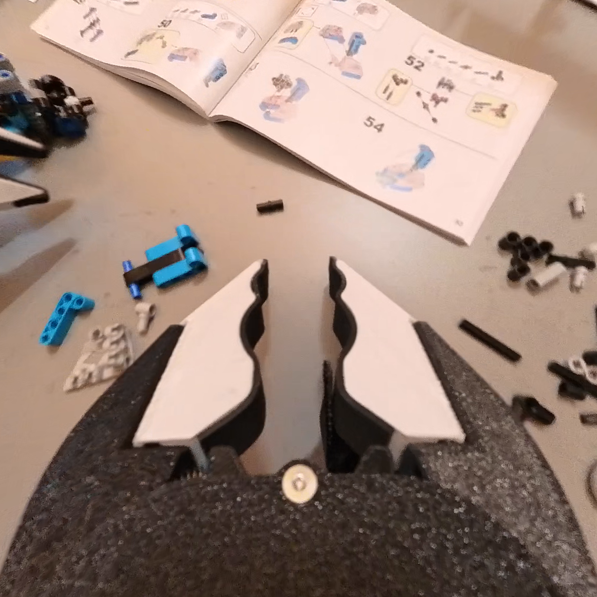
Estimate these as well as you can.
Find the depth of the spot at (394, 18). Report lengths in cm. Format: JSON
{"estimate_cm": 19.3}
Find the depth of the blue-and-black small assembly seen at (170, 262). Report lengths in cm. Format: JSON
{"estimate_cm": 17.3}
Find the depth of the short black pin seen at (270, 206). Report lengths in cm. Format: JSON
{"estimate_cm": 17.8}
